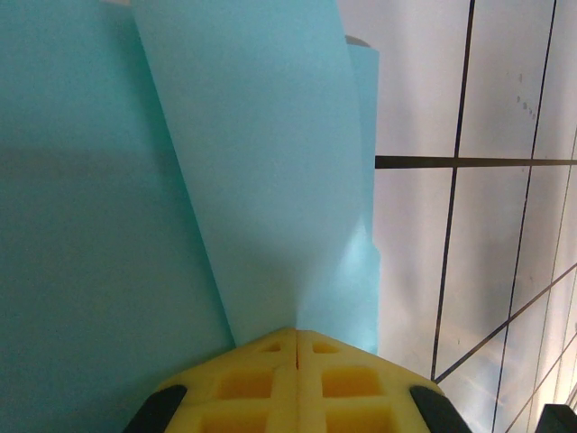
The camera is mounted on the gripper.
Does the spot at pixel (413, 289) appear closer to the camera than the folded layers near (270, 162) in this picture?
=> no
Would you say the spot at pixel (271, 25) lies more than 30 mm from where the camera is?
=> yes
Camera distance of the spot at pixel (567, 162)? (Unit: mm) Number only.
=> 264
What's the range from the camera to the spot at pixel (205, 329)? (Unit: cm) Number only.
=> 7.7
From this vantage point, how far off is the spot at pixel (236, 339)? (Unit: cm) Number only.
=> 8.1
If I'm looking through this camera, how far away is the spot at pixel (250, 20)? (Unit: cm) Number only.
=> 7.1
